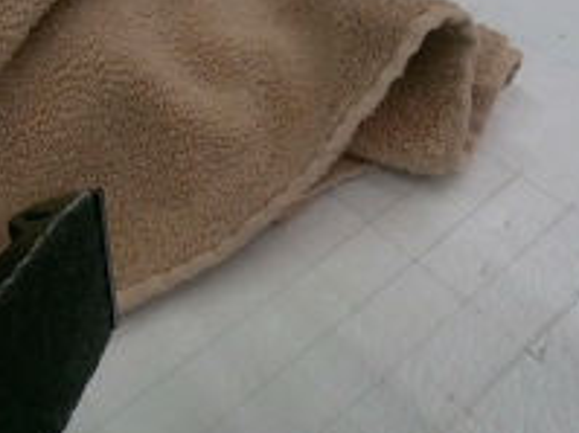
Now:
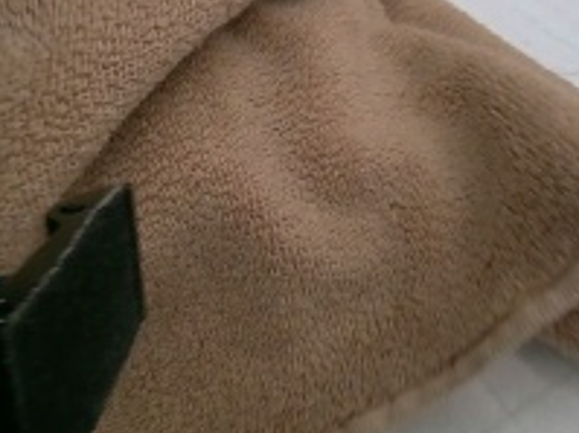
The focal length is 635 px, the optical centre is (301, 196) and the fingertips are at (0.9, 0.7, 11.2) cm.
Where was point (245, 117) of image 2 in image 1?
[135, 23]
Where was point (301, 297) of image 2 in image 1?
[195, 152]
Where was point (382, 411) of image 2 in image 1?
[261, 211]
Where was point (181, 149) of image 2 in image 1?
[86, 41]
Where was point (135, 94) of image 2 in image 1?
out of view
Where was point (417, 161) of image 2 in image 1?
[273, 47]
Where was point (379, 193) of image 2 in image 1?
[248, 73]
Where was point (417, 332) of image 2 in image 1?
[286, 164]
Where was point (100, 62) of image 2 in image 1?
out of view
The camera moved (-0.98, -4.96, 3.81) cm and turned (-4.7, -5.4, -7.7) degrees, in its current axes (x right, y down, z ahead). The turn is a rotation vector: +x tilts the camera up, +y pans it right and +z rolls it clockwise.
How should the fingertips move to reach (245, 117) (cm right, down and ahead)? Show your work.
In image 1: (135, 23)
Lens distortion: small
Without the rotation = (135, 23) rotated by (4.7, 5.4, 7.7) degrees = (222, -48)
Shift in y = -48 - 117 = -165 px
Pixels from centre = -48 - 196 = -244 px
Depth = (focal length * move down - pixels from centre * move ahead) / shift = (635 * (-4.96) - (-244) * 3.81) / (-165) = (-3149.6 - (-929.64)) / (-165) = -2219.96 / (-165) = 13.5 cm
Right of the camera = (x - centre x) * depth / focal length = (245 - 301) * 13.5 / 635 = -1.2 cm
Down from the camera = (y - centre y) * depth / focal length = (117 - 196) * 13.5 / 635 = -1.7 cm
Offset = (right, down, depth) - fingertips = (-1.2, -1.7, 13.5) - (0.9, 0.7, 11.2) = (-2.1, -2.4, 2.3) cm
Would closing now pinch that exact spot? no
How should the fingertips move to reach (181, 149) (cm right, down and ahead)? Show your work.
In image 1: (86, 41)
Lens distortion: small
Without the rotation = (86, 41) rotated by (4.7, 5.4, 7.7) degrees = (172, -34)
Shift in y = -34 - 149 = -183 px
Pixels from centre = -34 - 196 = -230 px
Depth = (focal length * move down - pixels from centre * move ahead) / shift = (635 * (-4.96) - (-230) * 3.81) / (-183) = (-3149.6 - (-876.3)) / (-183) = -2273.3 / (-183) = 12.4 cm
Right of the camera = (x - centre x) * depth / focal length = (181 - 301) * 12.4 / 635 = -2.3 cm
Down from the camera = (y - centre y) * depth / focal length = (149 - 196) * 12.4 / 635 = -0.9 cm
Offset = (right, down, depth) - fingertips = (-2.3, -0.9, 12.4) - (0.9, 0.7, 11.2) = (-3.2, -1.6, 1.2) cm
Would closing now pinch that exact spot? no
